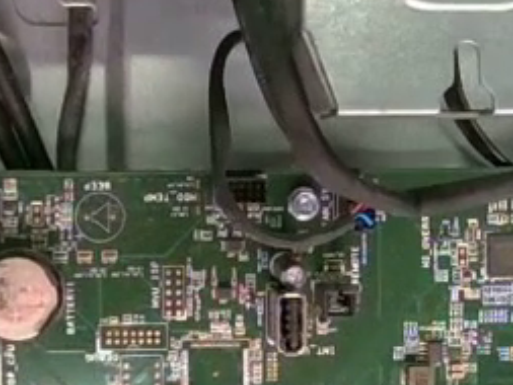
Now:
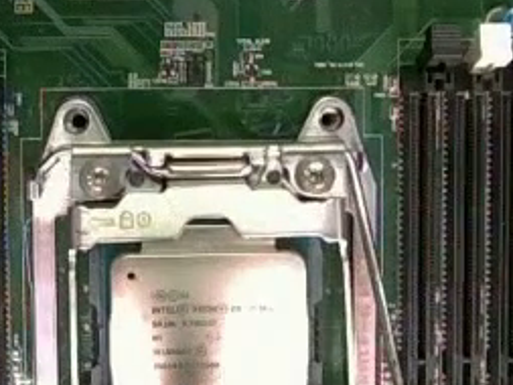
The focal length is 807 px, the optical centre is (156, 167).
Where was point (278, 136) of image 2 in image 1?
out of view
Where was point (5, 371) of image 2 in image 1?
out of view
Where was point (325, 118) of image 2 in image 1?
out of view
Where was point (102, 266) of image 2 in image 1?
out of view
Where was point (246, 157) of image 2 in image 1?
out of view
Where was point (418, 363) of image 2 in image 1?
out of view
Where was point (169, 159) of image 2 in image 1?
out of view
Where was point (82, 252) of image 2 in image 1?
out of view
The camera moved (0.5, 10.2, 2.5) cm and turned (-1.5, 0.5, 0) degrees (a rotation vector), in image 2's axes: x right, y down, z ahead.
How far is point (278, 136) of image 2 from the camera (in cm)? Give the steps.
Match in image 1: out of view, so can't triangulate
Depth by eye ≈ 17.8 cm
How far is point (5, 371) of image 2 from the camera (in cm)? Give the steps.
Match in image 1: out of view, so can't triangulate
Depth by eye ≈ 17.6 cm
